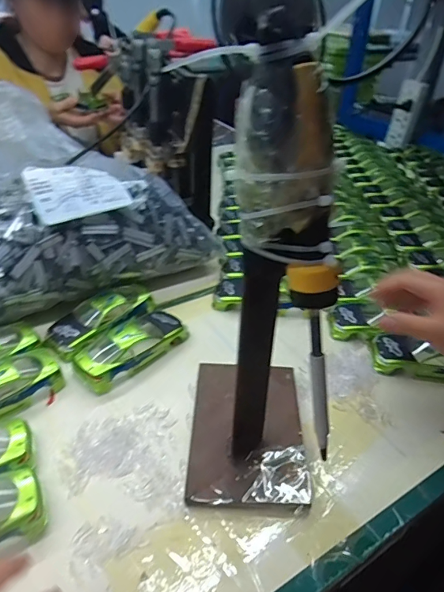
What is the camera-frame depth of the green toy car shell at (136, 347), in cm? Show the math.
Opposite edges: (81, 378), (175, 316)
Actual size across the view ~ 12.2 cm
Size in the image = sqrt((175 - 81)**2 + (378 - 316)**2) = 113 px
Focal length ~ 420 px
Depth = focal length * actual size / size in the image = 420 * 12.2 / 113 = 45.3 cm
